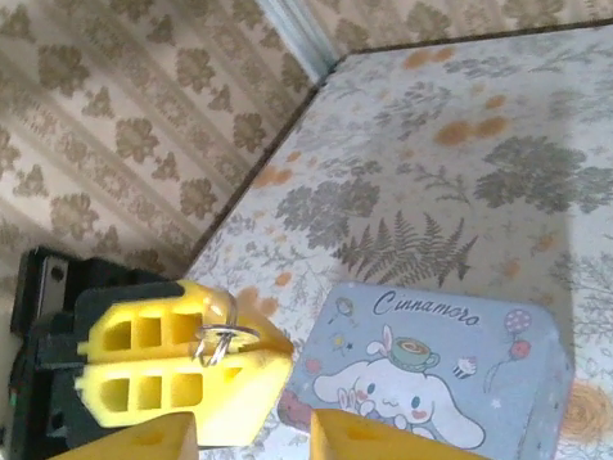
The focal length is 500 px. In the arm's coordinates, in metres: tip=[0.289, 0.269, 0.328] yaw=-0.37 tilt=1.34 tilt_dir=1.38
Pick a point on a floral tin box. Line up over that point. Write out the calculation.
Floral tin box: pixel (470, 373)
Going straight down, the gripper lands: below the image
Gap right in the image ~ 0.004 m
Gap up in the image ~ 0.134 m
Image right, in the arm's axes = (cos(yaw), sin(yaw)) = (cos(-0.37), sin(-0.37)) = (0.932, -0.362)
Image up, in the arm's axes = (-sin(yaw), cos(yaw)) = (0.362, 0.932)
Move = gap right * image right + gap up * image up = 0.004 * (0.932, -0.362) + 0.134 * (0.362, 0.932) = (0.052, 0.123) m
Target = tip + move = (0.289, 0.269) + (0.052, 0.123) = (0.341, 0.392) m
Length of the move = sqrt(0.052**2 + 0.123**2) = 0.134 m
Lined up already (within 0.02 m)? 0.134 >= 0.02, so no
